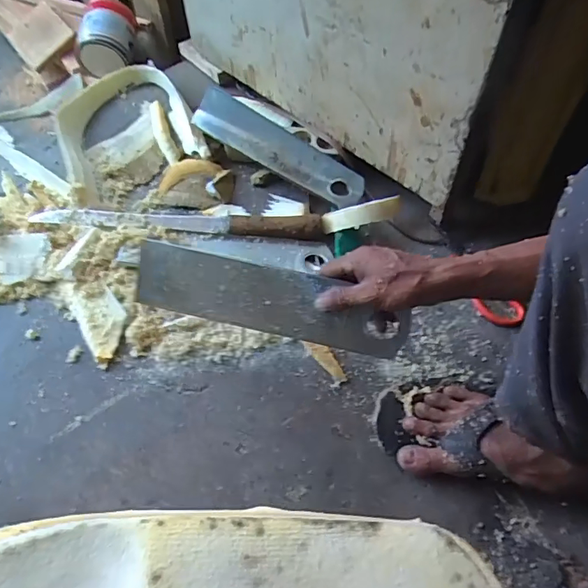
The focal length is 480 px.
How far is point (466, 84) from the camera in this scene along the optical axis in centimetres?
54.9

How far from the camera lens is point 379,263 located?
1.613ft

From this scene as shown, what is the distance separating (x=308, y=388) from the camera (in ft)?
2.042

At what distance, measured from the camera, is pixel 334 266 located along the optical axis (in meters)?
0.524

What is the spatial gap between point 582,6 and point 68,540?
804 mm

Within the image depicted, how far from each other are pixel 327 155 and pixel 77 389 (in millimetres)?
509

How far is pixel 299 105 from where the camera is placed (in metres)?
0.798

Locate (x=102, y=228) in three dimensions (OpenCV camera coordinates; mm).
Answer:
(-284, -98, 716)

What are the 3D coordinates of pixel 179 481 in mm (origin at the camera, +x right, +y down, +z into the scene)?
(-134, 219, 564)

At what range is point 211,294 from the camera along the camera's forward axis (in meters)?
0.541

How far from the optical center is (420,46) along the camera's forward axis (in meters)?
0.567

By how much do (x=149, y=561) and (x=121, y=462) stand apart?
0.634 feet

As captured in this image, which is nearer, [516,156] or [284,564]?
[284,564]

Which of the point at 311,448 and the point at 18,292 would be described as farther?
the point at 18,292

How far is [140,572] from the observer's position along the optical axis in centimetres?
40.6

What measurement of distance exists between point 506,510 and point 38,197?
2.590 feet

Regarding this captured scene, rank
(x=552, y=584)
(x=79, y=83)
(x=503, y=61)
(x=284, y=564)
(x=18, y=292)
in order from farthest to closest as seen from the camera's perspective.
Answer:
(x=79, y=83), (x=18, y=292), (x=503, y=61), (x=552, y=584), (x=284, y=564)

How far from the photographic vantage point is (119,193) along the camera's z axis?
783 mm

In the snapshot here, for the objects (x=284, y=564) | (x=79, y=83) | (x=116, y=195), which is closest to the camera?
(x=284, y=564)

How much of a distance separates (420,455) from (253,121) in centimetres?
56.2

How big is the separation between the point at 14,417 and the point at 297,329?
1.232ft

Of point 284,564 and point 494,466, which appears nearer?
point 284,564

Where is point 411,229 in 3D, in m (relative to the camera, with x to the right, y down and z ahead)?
(0.187, -0.103, 0.768)
